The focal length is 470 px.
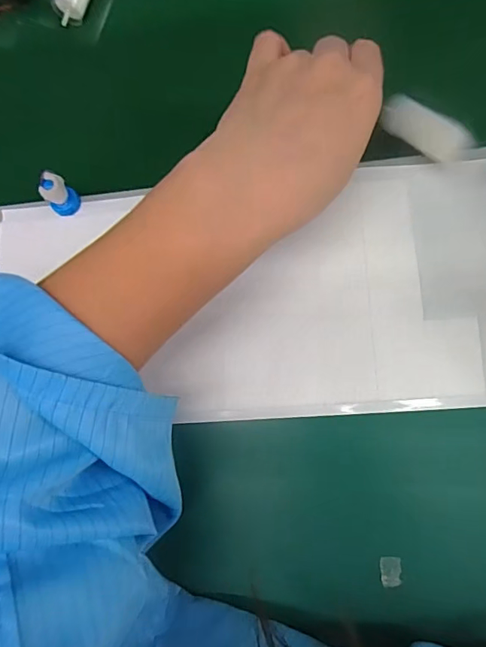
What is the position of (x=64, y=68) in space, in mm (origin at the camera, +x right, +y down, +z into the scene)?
(-149, -213, 417)

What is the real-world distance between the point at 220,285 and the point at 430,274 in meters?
0.135

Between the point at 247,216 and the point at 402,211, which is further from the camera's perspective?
the point at 402,211

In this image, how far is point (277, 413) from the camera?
0.913 feet

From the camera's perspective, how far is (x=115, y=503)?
204 millimetres

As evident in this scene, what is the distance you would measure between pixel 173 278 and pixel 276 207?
0.186ft

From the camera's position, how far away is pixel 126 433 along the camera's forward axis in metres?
0.205

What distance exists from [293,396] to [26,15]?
1.175 ft

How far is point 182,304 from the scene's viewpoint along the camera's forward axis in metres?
0.208

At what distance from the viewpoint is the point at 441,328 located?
26.4cm

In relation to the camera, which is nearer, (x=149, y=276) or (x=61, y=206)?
(x=149, y=276)

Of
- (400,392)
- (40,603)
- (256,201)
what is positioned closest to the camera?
(40,603)

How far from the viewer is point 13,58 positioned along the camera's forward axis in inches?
16.14

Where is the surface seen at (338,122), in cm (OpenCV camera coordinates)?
(4.3, -9.1, 21.7)

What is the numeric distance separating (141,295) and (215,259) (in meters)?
0.035

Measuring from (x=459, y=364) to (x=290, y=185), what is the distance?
140 mm

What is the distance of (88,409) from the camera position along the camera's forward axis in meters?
0.193

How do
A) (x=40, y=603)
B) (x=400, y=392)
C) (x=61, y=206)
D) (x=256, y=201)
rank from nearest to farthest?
(x=40, y=603) → (x=256, y=201) → (x=400, y=392) → (x=61, y=206)

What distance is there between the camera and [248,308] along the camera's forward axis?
0.289 meters

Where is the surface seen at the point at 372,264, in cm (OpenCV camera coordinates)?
(7.7, -3.5, 27.7)

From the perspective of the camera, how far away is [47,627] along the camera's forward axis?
166mm

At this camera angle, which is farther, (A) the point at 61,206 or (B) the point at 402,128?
(A) the point at 61,206

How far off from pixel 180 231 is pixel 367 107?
11.0cm
